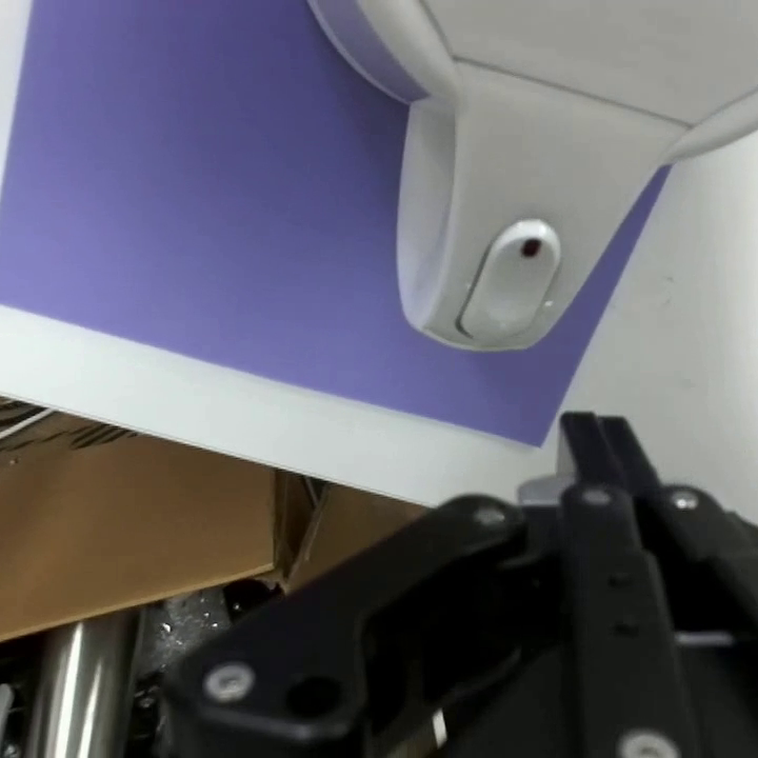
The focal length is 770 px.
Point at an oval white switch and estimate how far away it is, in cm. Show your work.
Location: (510, 278)
Endpoints: (481, 269), (545, 296)
Size in pixels = √((545 - 481)² + (296 - 269)²) = 69 px
True size ≈ 1.6 cm
Distance from the camera = focal length · true size / size in pixels = 770 · 1.6 / 69 = 17.9 cm
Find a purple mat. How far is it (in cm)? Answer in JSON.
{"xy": [202, 212], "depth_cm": 31.9}
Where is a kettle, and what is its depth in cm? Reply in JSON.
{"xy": [645, 46], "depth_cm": 14.5}
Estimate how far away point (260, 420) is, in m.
0.36
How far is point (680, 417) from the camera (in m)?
0.40
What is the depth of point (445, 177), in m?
0.17
